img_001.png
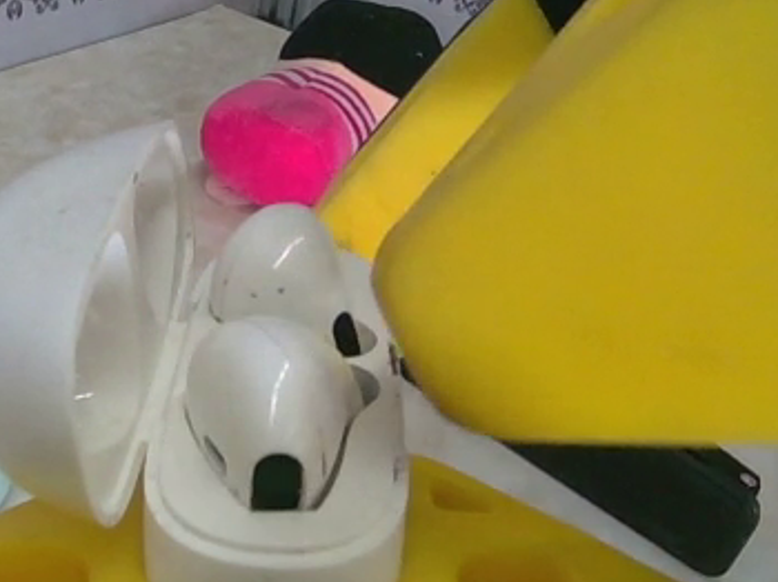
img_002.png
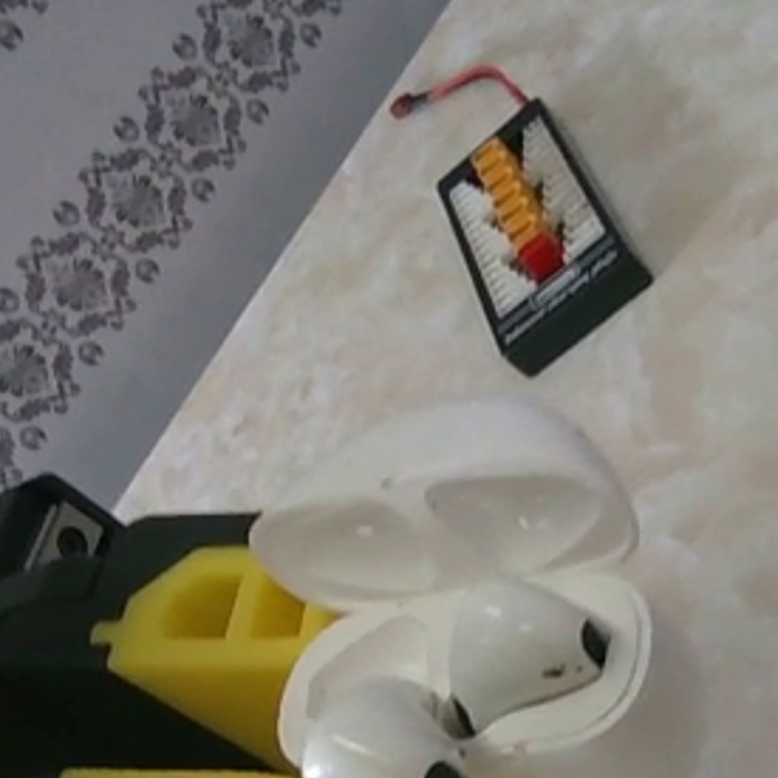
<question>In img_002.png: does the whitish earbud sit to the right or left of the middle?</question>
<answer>right</answer>
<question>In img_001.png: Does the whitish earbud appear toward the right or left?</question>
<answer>left</answer>
